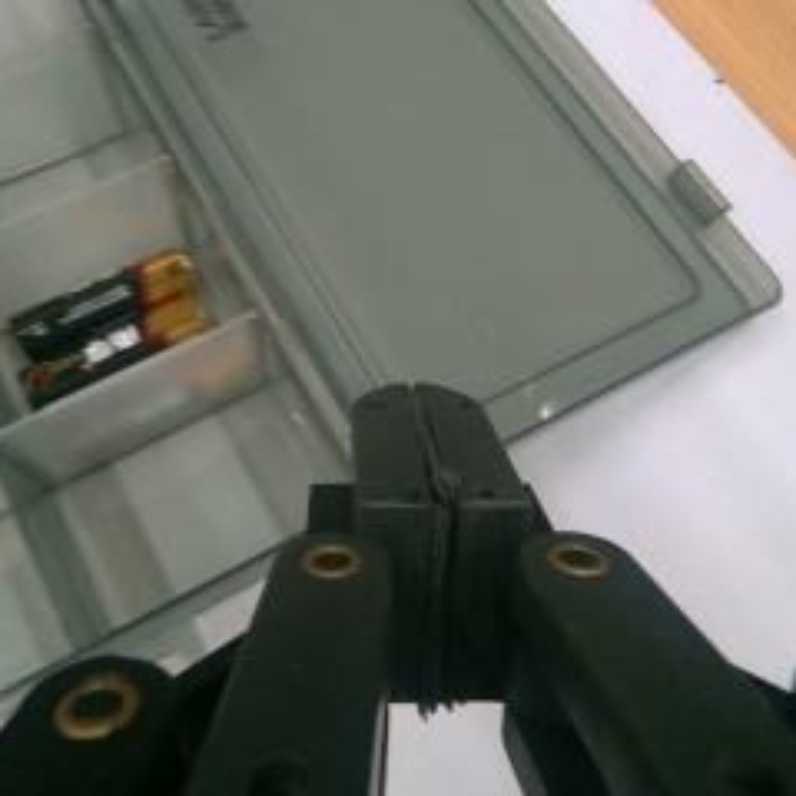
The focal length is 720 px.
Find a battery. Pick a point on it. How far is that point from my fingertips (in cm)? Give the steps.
Where the fingertips would meet: at (404, 440), depth ≈ 11.2 cm
Battery: at (154, 280), depth ≈ 19.4 cm
Ahead = object depth − fingertip depth = 19.4 − 11.2 = 8.2 cm
Right of the fingertips ≈ -6.1 cm
Down from the fingertips ≈ -3.8 cm
Total distance = √(ahead² + right² + down²) = √(8.2² + (-6.1)² + (-3.8)²) = 10.9 cm
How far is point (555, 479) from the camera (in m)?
0.196
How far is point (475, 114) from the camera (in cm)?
23.7
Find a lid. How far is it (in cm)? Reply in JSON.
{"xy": [502, 257], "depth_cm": 21.9}
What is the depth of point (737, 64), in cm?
27.3
